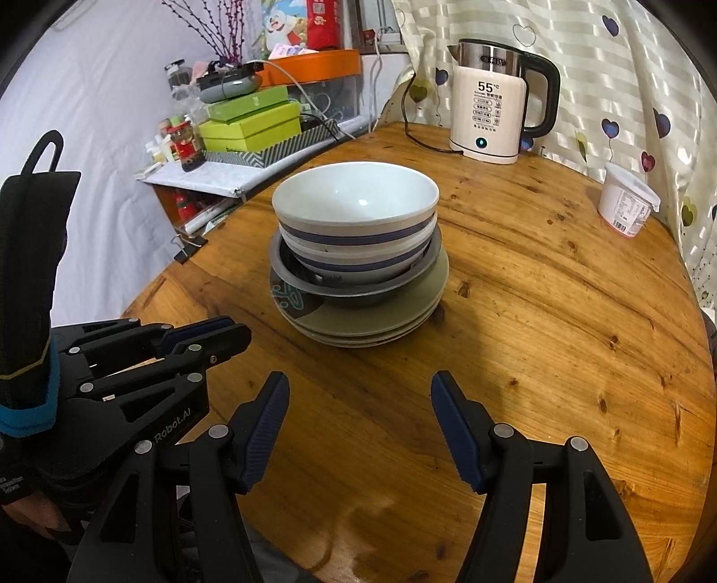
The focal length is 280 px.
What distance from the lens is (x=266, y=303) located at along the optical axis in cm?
25.2

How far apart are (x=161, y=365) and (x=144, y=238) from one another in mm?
1110

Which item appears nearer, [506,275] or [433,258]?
[433,258]

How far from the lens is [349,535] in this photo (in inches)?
5.01

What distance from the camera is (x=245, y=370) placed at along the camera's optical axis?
20.9 cm

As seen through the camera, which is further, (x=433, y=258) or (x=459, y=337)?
(x=459, y=337)

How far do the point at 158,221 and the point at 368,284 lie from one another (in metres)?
1.126

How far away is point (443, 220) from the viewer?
0.305 m

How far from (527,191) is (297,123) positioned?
0.482 meters

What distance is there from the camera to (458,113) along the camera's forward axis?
388 millimetres

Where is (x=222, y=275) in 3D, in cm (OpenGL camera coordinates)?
(-15.3, 3.3, -28.4)

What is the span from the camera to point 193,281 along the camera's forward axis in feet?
0.933

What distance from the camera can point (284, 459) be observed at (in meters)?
0.163

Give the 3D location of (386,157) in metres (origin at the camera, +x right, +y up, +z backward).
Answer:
(0.050, 0.258, -0.434)

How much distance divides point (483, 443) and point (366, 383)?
0.129 meters

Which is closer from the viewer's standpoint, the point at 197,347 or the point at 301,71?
the point at 197,347

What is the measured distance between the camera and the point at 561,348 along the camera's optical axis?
0.190 metres

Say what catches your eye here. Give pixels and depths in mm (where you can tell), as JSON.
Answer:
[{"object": "curtain", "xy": [627, 67]}, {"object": "grey bowl", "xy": [354, 292], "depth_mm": 163}, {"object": "round wooden table", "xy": [537, 314], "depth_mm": 214}, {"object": "electric kettle", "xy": [493, 103], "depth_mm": 329}, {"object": "white tub", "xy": [627, 204]}]
